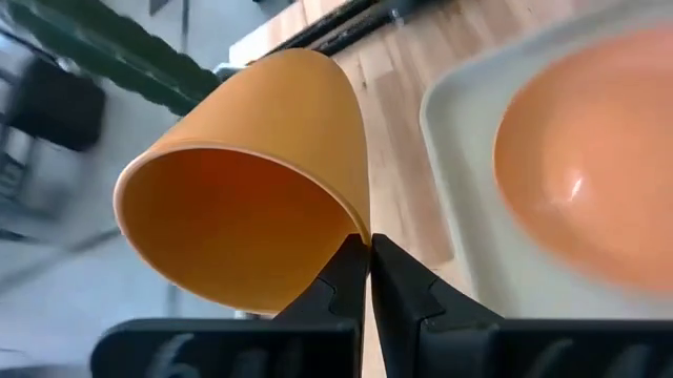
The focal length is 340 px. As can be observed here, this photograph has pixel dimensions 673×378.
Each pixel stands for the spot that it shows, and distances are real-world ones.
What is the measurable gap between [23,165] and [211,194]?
4.048m

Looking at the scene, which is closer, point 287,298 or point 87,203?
point 287,298

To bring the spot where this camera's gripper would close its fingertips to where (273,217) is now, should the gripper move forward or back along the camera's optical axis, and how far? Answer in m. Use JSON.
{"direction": "forward", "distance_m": 0.046}

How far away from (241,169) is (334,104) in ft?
0.174

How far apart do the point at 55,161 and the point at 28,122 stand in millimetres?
708

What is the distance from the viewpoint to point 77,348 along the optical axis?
2.185m

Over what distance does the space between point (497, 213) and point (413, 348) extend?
13.33 inches

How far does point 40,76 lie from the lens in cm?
272.2

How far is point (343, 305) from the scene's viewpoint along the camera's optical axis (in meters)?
0.062

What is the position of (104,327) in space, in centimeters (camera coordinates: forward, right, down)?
(212.0, -147.3, 85.0)

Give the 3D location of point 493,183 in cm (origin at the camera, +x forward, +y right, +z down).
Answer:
(37.5, 17.1, -1.0)

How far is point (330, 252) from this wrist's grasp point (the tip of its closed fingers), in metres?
0.031

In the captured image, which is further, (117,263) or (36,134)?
(36,134)

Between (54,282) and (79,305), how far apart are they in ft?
1.572

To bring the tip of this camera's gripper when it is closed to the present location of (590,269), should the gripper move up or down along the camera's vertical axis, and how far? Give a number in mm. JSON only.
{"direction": "down", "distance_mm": 50}

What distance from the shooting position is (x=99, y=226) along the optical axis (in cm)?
254.8

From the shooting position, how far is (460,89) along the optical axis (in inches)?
16.35

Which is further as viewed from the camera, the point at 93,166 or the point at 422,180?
the point at 93,166

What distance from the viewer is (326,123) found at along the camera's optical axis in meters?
0.114

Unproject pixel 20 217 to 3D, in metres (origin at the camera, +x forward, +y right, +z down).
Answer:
(3.125, -2.951, 0.239)

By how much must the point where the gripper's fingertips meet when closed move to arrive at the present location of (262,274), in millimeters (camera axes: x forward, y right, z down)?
(29, -41, 14)

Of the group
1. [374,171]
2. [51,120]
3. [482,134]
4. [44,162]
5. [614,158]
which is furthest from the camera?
[44,162]

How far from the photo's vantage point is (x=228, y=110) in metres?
0.100

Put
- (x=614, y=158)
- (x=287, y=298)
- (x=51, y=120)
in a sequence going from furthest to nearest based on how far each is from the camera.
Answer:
(x=51, y=120) → (x=614, y=158) → (x=287, y=298)

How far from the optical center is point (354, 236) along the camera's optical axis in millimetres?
101

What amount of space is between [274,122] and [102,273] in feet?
9.221

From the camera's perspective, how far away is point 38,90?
2.671 metres
